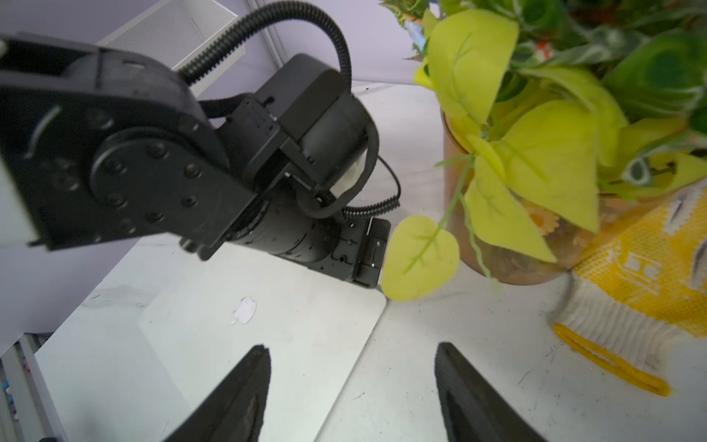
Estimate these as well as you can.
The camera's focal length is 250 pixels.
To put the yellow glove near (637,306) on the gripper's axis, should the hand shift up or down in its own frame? In the gripper's own frame, pointing straight at the yellow glove near (637,306) requires the gripper to move down.
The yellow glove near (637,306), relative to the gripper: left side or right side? Measured against the claw, the yellow glove near (637,306) lies right.
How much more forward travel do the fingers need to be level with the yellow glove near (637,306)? Ignoring sideways offset, the yellow glove near (637,306) is ahead of the fingertips along the tool axis by 10.7cm.
